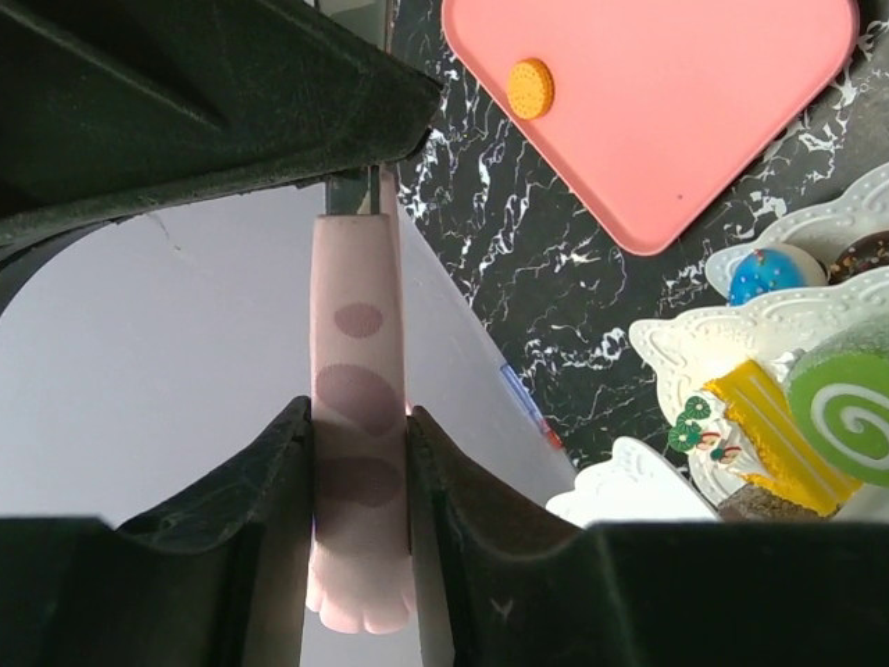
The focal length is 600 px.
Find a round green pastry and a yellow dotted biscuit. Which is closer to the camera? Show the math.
Round green pastry: pixel (877, 388), depth ≈ 20.9 cm
Yellow dotted biscuit: pixel (529, 79), depth ≈ 49.9 cm
Compare the depths: 20.9 < 49.9
Closer to the camera: round green pastry
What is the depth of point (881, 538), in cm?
3.3
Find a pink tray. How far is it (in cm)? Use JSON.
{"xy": [685, 77], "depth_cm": 39.3}
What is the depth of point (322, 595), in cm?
12.7
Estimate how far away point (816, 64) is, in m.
0.33
